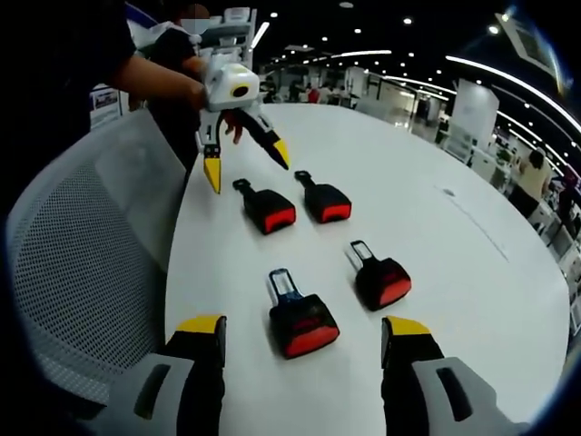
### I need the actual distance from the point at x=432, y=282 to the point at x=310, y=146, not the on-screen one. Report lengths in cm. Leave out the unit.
46.1

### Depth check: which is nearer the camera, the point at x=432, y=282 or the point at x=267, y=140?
point at x=432, y=282

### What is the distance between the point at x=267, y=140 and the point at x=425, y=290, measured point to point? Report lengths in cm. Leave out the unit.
30.3

